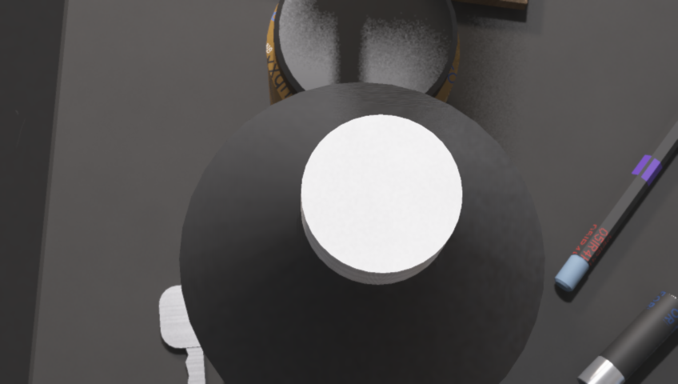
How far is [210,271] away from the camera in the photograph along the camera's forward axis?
0.324 m

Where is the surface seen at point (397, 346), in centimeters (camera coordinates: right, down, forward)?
(1.2, 3.3, 30.2)

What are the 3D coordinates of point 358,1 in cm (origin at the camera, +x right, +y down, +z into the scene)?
(0.7, -6.6, 49.2)

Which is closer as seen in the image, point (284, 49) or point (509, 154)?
point (284, 49)

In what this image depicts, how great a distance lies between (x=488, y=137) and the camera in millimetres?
346

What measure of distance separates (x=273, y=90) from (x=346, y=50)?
0.043 metres

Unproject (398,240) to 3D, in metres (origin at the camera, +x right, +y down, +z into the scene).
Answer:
(0.011, 0.009, 0.263)

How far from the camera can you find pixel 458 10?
1.965ft

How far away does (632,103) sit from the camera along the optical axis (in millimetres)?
593

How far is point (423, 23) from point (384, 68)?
0.070ft

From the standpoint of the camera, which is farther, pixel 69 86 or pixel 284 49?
pixel 69 86

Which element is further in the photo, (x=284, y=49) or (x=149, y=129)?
(x=149, y=129)

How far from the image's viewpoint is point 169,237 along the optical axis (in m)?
0.576

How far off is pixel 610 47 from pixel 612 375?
13.9cm

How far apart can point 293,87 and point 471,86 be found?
0.415ft

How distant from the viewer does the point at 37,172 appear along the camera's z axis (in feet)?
3.932

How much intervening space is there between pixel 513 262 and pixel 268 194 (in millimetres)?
60

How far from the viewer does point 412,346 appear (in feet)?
0.995

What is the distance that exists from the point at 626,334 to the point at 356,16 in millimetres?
174

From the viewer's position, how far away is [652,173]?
22.79 inches

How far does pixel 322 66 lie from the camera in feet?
1.597
